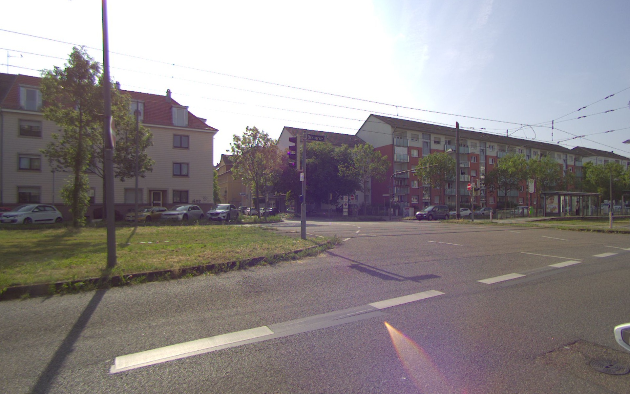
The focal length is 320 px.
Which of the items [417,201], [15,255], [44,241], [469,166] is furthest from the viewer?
[469,166]

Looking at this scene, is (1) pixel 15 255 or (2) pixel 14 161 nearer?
(1) pixel 15 255

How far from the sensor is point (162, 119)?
3586 centimetres

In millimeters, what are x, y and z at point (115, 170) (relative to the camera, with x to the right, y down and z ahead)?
(-17345, -2417, 27788)

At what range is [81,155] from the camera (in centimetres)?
1507

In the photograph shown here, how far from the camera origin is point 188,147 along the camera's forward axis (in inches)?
1452

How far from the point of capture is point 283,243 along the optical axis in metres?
9.09

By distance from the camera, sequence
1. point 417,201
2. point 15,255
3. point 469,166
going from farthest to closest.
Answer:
point 469,166
point 417,201
point 15,255

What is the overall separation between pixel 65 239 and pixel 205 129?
29.1 meters

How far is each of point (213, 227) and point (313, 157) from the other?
1110 inches

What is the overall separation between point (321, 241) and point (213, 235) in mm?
4804

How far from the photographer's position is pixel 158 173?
116ft

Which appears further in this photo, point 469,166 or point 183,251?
point 469,166

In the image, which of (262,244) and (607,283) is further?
(262,244)

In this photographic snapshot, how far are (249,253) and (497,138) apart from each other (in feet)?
249

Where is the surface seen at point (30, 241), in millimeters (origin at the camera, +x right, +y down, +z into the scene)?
(-8891, 1265, 10007)

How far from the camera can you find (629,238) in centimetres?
1372

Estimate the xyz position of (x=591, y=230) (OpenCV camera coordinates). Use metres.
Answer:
(14.11, 1.54, 16.66)

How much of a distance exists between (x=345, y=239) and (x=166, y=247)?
5.62m

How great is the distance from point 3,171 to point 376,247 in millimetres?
36227

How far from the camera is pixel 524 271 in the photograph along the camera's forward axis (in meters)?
6.98

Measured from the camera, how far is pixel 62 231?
13068 mm

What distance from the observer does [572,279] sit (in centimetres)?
624
